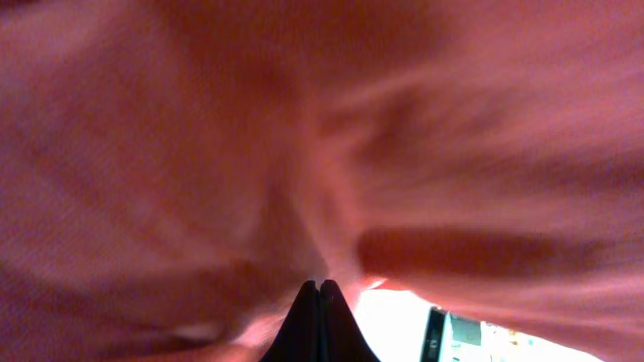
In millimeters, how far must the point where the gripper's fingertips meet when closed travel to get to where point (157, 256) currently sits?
45

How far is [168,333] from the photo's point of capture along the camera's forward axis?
0.301ft

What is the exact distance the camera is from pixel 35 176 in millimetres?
62

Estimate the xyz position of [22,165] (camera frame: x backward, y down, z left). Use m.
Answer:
(-0.061, -0.003, 0.057)

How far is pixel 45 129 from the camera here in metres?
0.061

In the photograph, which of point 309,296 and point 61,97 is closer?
point 61,97

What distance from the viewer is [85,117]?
0.210 feet

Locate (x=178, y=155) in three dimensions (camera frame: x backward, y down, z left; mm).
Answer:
(-78, -6, 34)

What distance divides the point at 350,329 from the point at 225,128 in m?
0.055

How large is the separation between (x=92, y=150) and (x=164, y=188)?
0.056 ft

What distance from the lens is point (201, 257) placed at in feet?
0.299

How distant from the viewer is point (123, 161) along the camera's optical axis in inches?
2.78

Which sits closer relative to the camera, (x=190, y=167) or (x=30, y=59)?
(x=30, y=59)

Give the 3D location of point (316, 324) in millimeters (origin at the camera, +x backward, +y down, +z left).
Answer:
(-69, 30, 1)

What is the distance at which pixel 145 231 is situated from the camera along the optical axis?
78 millimetres

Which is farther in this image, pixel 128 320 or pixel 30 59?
pixel 128 320

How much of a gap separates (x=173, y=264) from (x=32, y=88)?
0.162ft

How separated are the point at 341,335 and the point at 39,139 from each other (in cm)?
6.8

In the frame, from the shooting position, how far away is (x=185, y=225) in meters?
0.085

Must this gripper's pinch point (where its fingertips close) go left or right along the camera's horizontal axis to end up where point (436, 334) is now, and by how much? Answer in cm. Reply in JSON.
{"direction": "right", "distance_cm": 14.2}

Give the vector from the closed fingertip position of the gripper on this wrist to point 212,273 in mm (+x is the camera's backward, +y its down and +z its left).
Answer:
(0, -7, 31)

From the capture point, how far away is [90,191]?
0.068m

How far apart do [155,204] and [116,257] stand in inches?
0.58

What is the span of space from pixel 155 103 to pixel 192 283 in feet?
0.165
